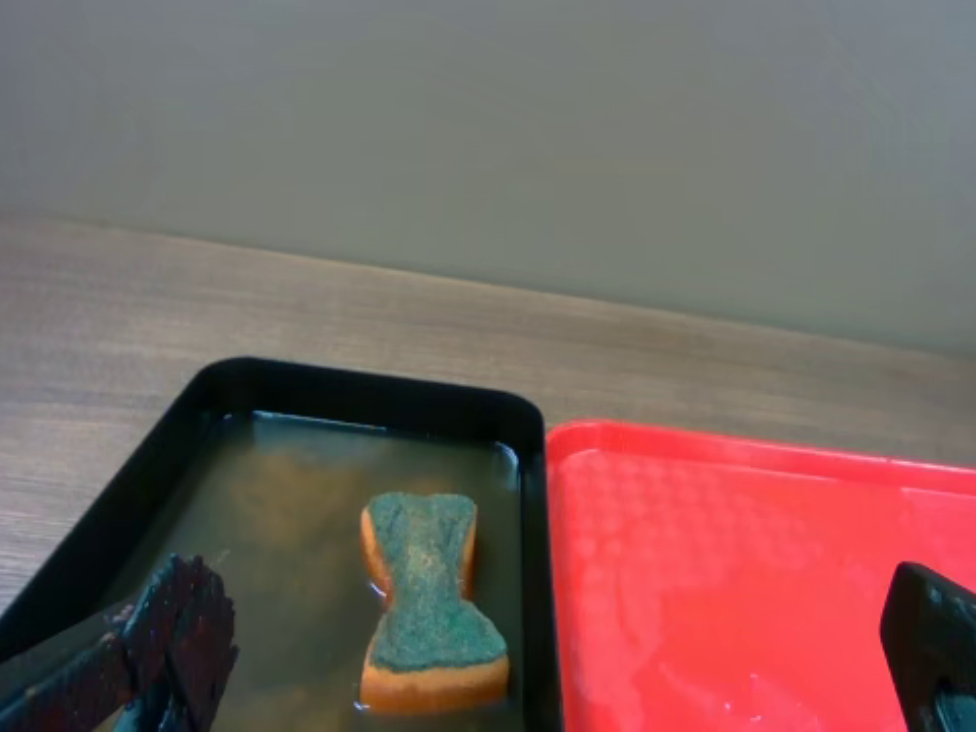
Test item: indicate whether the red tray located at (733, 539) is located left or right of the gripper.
Right for the red tray located at (733, 539).
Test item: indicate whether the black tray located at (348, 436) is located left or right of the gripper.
Left for the black tray located at (348, 436).
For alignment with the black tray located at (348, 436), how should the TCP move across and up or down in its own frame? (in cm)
Go 11.9 cm left and 13.0 cm down.
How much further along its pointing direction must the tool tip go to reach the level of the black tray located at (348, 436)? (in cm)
Approximately 25.2 cm.
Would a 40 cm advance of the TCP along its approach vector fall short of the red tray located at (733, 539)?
No.
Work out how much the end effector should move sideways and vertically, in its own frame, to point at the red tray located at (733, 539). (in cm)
Move the gripper 9.9 cm right and 17.6 cm down.
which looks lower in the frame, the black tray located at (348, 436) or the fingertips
In the frame, the fingertips appear lower than the black tray located at (348, 436).
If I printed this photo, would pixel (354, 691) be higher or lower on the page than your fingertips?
In the photo, pixel (354, 691) appears lower than the fingertips.
